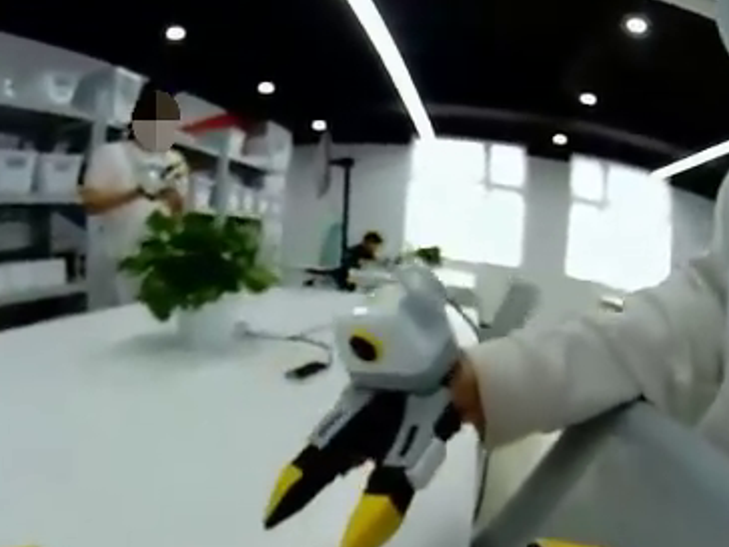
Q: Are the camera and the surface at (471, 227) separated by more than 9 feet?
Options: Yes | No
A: Yes
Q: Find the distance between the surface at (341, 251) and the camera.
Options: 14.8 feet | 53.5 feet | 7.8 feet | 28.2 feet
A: 7.8 feet
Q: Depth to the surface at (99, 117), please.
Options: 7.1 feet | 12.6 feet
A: 7.1 feet
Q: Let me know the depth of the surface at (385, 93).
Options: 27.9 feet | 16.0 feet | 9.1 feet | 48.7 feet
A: 16.0 feet
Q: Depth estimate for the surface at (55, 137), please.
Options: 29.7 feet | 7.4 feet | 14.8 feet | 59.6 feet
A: 7.4 feet
